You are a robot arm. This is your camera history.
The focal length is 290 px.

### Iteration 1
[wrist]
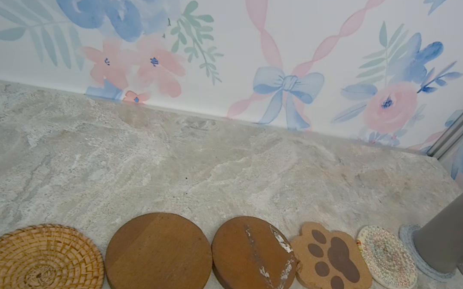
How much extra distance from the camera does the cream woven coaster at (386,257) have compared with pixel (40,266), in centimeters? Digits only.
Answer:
12

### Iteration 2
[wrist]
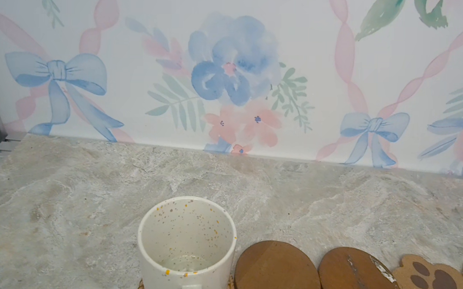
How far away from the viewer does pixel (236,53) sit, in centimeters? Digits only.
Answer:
50
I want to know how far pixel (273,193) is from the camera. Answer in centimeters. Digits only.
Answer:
47
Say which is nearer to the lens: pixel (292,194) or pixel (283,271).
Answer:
pixel (283,271)
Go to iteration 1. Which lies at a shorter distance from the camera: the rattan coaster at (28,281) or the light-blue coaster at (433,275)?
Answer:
rattan coaster
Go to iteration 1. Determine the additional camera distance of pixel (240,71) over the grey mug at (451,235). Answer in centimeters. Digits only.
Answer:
13
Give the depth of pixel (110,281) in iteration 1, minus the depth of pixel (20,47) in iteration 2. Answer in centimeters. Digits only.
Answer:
-23
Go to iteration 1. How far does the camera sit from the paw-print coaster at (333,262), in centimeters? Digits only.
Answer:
36
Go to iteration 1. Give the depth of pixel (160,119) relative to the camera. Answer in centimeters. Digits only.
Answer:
48
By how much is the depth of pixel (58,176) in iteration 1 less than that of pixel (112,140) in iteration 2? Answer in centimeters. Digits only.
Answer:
22
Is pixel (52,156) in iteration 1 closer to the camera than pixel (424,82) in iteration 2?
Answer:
Yes.
